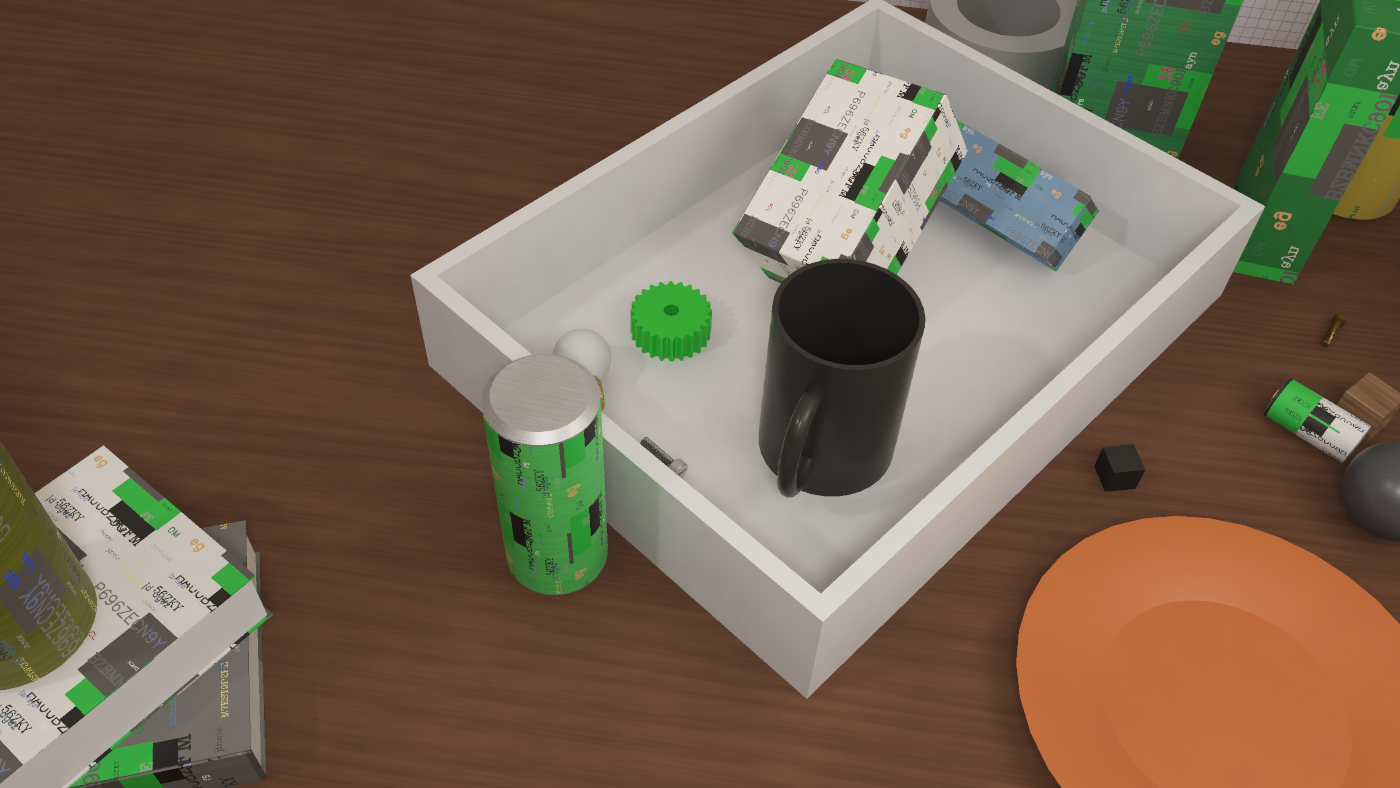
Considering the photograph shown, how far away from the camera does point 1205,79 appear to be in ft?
2.679

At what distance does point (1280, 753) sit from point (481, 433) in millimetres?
443

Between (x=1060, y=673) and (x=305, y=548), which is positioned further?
(x=305, y=548)

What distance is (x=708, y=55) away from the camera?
0.949m

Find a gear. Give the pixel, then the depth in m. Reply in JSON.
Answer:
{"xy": [671, 321], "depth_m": 0.741}

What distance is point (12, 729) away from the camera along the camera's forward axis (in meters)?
0.520

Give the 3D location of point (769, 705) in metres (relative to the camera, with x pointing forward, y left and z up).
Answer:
(0.608, -0.034, -0.152)

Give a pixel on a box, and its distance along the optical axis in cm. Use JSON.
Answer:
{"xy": [854, 175], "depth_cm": 71.6}

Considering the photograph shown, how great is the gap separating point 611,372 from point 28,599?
0.336m

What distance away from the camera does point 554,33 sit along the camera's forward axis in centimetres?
96.1

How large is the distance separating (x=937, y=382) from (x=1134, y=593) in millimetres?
168

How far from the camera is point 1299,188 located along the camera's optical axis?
754 millimetres

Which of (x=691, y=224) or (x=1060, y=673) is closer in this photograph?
(x=1060, y=673)

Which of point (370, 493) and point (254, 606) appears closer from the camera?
point (254, 606)

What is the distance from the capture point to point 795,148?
2.419 ft

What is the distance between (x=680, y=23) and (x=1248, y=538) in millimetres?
570

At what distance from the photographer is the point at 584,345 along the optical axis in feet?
2.320

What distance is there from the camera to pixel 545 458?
551mm

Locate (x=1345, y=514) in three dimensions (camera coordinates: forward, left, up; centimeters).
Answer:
(69.2, -35.7, -6.7)
